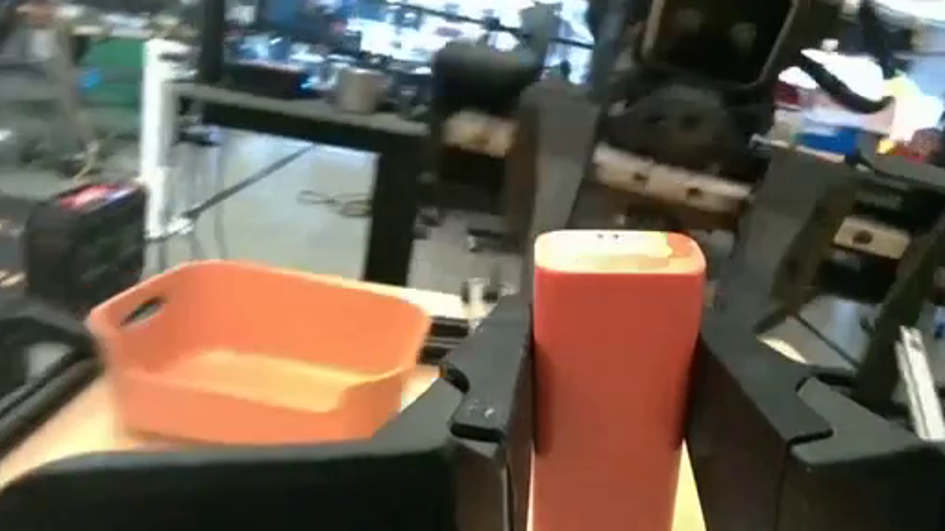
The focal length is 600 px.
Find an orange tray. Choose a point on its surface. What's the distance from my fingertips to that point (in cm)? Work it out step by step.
Where the fingertips would meet: pixel (609, 333), depth ~ 11.0 cm
Orange tray: pixel (263, 354), depth ~ 50.3 cm
Ahead = object depth - fingertip depth = 50.3 - 11.0 = 39.3 cm
Right of the fingertips ~ -25.5 cm
Down from the fingertips ~ 8.7 cm
Straight-line distance = sqrt(ahead**2 + right**2 + down**2) = sqrt(39.3**2 + (-25.5)**2 + 8.7**2) = 47.6 cm
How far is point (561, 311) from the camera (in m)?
0.085
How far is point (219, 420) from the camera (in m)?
0.382
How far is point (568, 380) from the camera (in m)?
0.089
